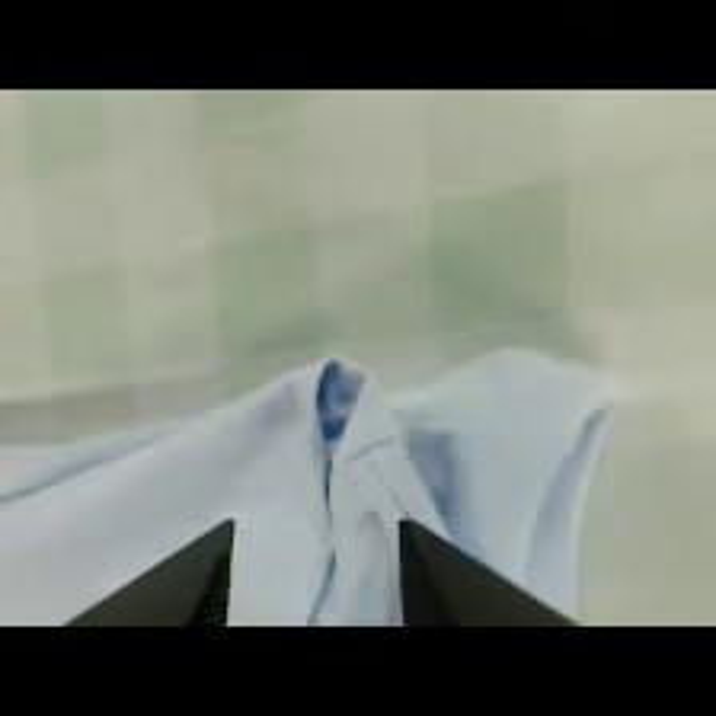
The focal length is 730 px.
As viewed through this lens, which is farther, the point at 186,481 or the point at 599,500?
the point at 186,481

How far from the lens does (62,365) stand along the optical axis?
28.3cm

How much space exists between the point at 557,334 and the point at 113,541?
0.185m

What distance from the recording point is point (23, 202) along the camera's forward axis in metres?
0.279

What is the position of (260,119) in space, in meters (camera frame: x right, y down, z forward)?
(-0.016, -0.091, 0.238)

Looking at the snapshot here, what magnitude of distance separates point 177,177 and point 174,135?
0.045ft

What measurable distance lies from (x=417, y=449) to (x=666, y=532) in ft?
0.249

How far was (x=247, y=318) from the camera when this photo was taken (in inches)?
9.82

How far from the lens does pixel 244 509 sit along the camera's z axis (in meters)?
0.269

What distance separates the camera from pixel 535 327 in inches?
8.40

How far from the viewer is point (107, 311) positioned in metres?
0.272

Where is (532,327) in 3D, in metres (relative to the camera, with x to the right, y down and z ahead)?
(0.065, -0.021, 0.214)

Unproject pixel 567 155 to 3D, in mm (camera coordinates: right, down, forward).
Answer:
(71, -68, 204)

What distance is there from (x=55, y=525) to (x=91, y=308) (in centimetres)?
9.1

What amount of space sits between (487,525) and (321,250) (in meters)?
0.103

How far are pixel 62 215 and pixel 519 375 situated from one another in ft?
0.573

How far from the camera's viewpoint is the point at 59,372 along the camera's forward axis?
0.283 m

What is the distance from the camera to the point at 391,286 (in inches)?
8.99

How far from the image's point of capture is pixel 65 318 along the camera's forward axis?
0.280 m

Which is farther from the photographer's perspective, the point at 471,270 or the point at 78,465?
the point at 78,465
